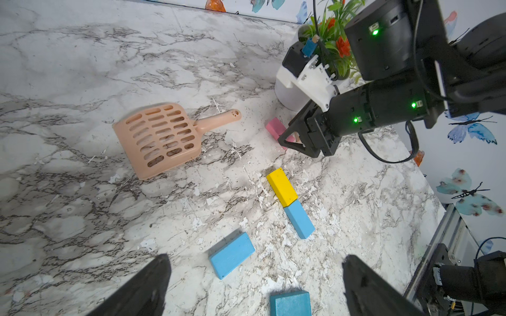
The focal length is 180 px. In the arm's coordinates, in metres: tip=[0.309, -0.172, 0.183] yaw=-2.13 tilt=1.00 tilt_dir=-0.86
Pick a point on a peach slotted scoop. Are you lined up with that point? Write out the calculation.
Peach slotted scoop: pixel (159, 136)
Spot straight below the gripper: (202, 258)
Error right in the image ≈ -0.081 m
Error up in the image ≈ 0.141 m
Image right, in the arm's axes = (cos(yaw), sin(yaw)) = (cos(-2.13), sin(-2.13)) = (-0.531, -0.848)
Image up, in the arm's axes = (-sin(yaw), cos(yaw)) = (0.848, -0.531)
Move = error right * image right + error up * image up = -0.081 * (-0.531, -0.848) + 0.141 * (0.848, -0.531) = (0.163, -0.006) m
Target = tip + move = (0.309, -0.172) + (0.163, -0.006) = (0.472, -0.178) m
Distance to move = sqrt(0.163^2 + (-0.006)^2) = 0.163 m
Lined up (within 0.02 m)? 0.163 >= 0.02, so no
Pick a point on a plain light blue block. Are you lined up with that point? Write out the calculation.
Plain light blue block: pixel (230, 256)
Spot straight below the gripper: (202, 258)
Error right in the image ≈ 0.035 m
Error up in the image ≈ 0.002 m
Image right, in the arm's axes = (cos(yaw), sin(yaw)) = (cos(-2.13), sin(-2.13)) = (-0.531, -0.848)
Image up, in the arm's axes = (-sin(yaw), cos(yaw)) = (0.848, -0.531)
Move = error right * image right + error up * image up = 0.035 * (-0.531, -0.848) + 0.002 * (0.848, -0.531) = (-0.017, -0.031) m
Target = tip + move = (0.309, -0.172) + (-0.017, -0.031) = (0.292, -0.203) m
Distance to move = sqrt((-0.017)^2 + (-0.031)^2) = 0.035 m
Lined up (within 0.02 m)? 0.035 >= 0.02, so no
